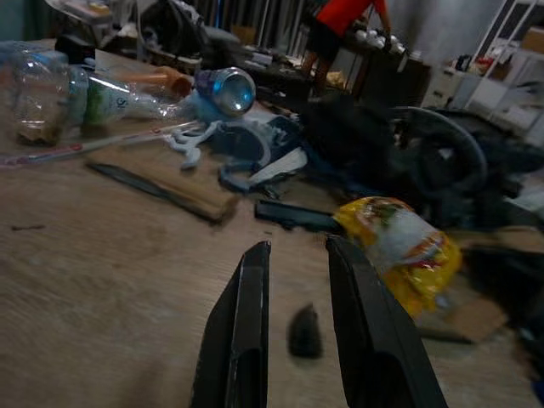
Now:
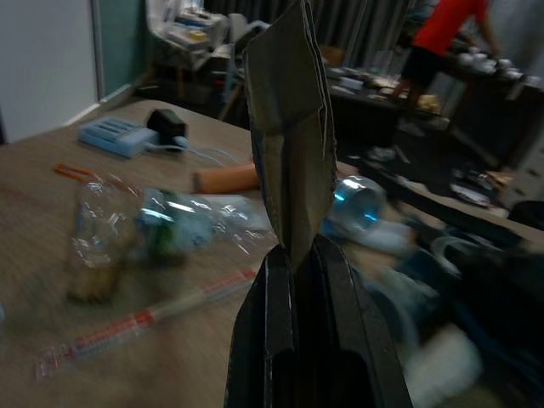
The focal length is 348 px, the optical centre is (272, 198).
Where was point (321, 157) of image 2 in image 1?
moved
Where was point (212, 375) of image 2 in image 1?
[131, 170]
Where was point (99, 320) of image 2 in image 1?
[42, 148]
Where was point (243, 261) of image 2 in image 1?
[152, 128]
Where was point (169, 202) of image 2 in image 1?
[92, 78]
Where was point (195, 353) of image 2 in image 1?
[118, 163]
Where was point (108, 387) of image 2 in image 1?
[56, 172]
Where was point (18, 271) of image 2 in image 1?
out of view
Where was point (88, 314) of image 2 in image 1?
[33, 146]
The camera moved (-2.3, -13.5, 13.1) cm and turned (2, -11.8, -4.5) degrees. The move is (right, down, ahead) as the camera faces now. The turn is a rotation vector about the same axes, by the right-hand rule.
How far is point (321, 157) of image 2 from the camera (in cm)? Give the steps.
In image 1: it moved, so can't triangulate
Depth by eye ≈ 9.9 cm
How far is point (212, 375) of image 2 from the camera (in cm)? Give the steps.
In image 1: (131, 170)
Lens distortion: small
Without the rotation = (131, 170) rotated by (-2, 11.8, 4.5) degrees = (211, 176)
Disparity in y = 176 - 375 = -199 px
Pixels from centre = 176 - 198 = -22 px
Depth = (focal length × move down - pixels from centre × move ahead) / disparity = (348 × (-13.5) - (-22) × 13.1) / (-199) = (-4698 - (-288.2)) / (-199) = -4409.8 / (-199) = 22.2 cm
